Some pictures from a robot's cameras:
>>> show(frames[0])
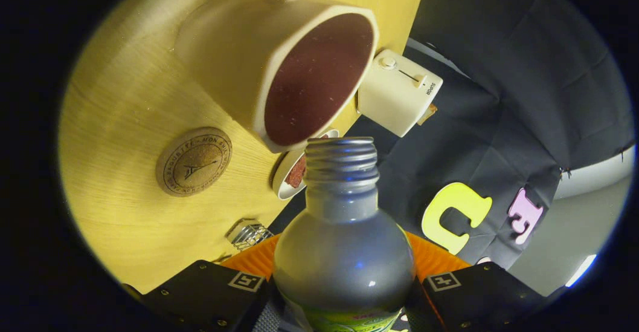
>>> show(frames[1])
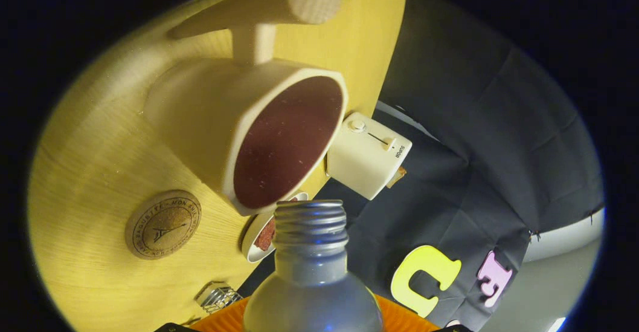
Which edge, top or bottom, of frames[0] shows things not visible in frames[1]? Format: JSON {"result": "bottom"}
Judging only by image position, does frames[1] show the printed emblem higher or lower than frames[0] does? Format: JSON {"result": "lower"}
